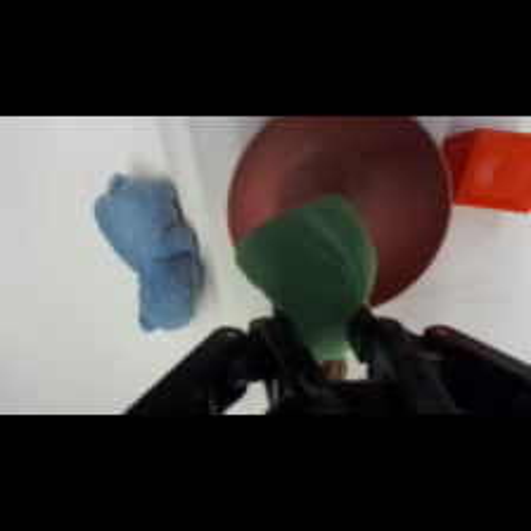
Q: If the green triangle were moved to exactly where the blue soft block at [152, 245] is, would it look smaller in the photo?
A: yes
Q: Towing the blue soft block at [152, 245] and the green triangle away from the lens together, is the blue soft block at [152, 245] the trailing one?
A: no
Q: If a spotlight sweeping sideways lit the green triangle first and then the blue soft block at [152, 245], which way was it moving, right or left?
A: left
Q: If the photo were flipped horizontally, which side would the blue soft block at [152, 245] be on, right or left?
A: right
